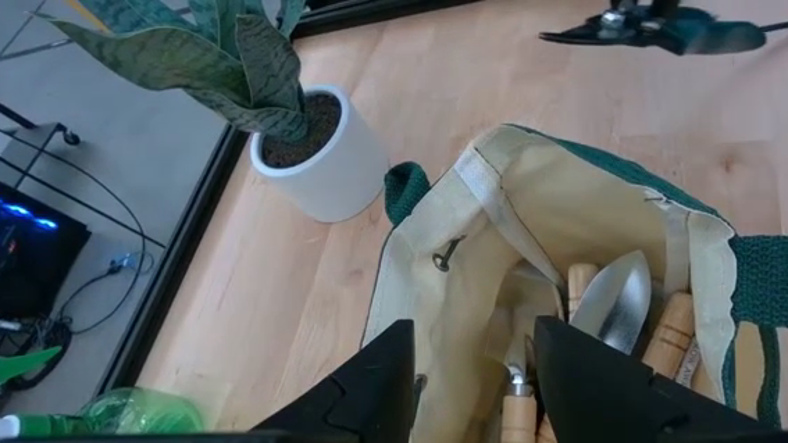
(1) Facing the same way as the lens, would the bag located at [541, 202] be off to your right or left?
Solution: right
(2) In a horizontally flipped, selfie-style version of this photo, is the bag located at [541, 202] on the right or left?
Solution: left
